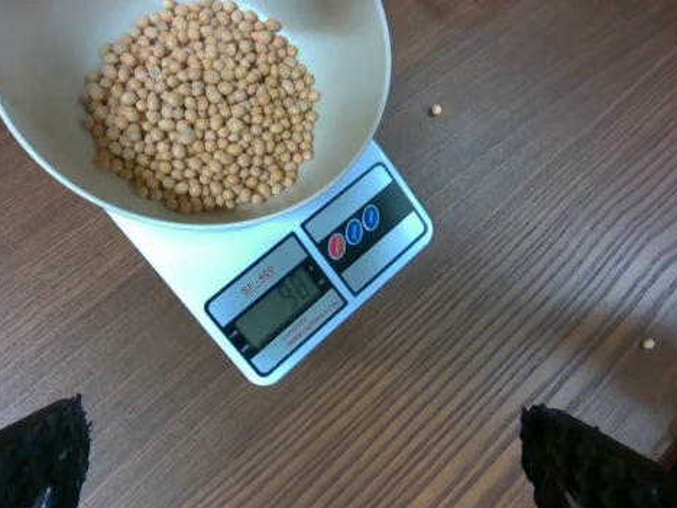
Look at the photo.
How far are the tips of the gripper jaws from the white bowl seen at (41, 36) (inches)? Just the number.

8.3

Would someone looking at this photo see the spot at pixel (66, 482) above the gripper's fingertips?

no

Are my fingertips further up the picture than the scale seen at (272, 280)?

no

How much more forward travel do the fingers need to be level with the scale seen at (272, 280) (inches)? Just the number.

6.6

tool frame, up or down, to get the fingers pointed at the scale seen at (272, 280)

down

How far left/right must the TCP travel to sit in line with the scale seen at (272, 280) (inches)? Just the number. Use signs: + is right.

-1.0

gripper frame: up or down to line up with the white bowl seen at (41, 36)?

up

